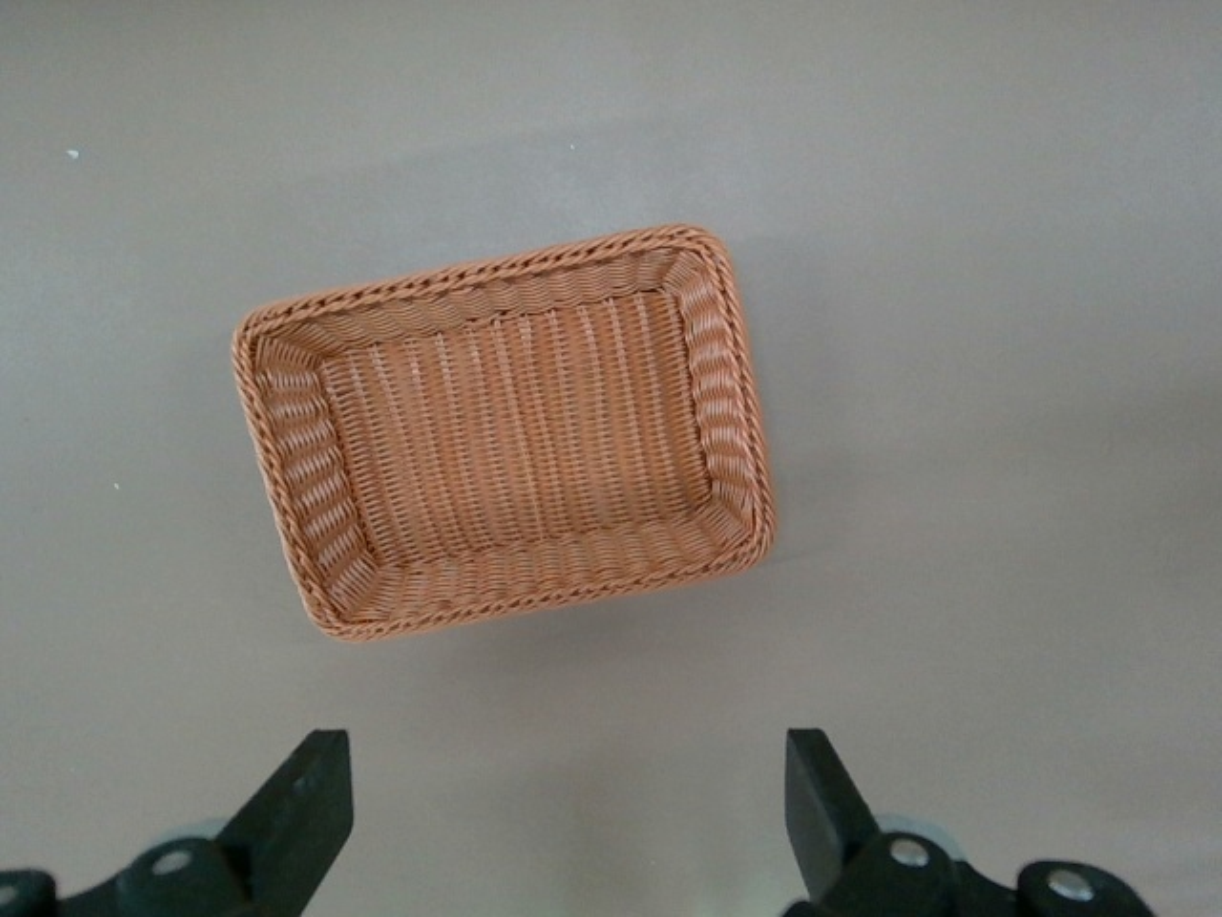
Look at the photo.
Q1. What's the actual width across the brown wicker basket (millimeters)? No need to be exact.
A1. 240

Q2. Whats the length of the brown wicker basket
(in millimeters) No need to be exact.
A2. 342

